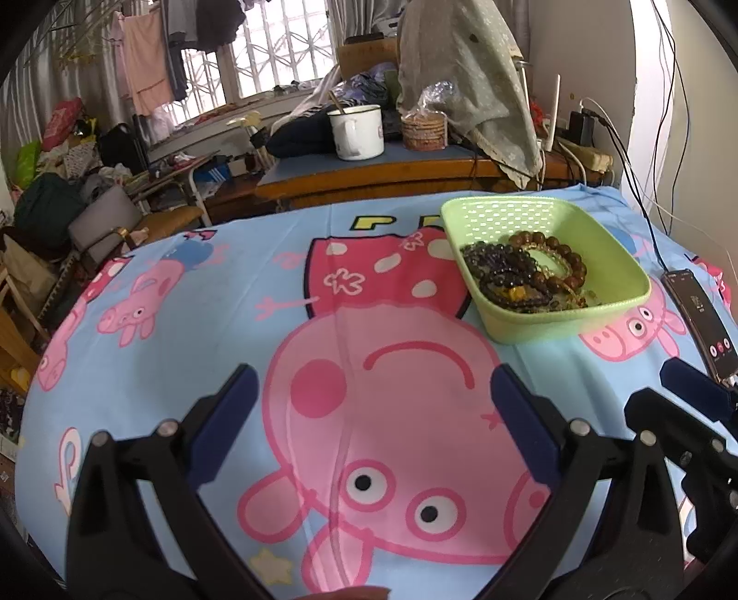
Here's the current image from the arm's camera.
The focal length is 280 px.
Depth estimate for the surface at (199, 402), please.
0.077 metres
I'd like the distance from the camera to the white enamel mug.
0.388 metres
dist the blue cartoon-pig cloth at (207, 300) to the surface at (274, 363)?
0.133 metres
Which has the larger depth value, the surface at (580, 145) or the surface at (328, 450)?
The surface at (580, 145)
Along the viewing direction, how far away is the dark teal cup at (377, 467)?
No dark teal cup visible
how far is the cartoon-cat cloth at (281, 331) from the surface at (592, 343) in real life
No cartoon-cat cloth in this image
